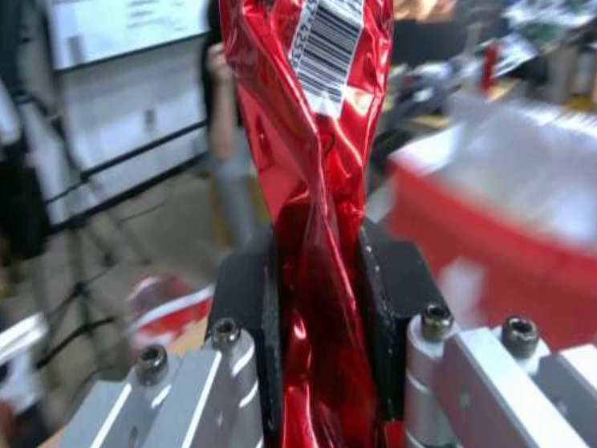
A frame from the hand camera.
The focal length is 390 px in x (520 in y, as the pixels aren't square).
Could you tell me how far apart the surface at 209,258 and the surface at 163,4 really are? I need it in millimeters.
Approx. 1185 millimeters

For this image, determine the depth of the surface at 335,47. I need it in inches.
Approx. 4.6 inches

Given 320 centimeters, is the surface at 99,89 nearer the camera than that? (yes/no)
Yes

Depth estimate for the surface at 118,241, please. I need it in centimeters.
Approx. 216.6 centimeters

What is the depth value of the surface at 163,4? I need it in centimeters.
Approx. 225.5 centimeters

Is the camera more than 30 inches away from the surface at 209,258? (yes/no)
Yes

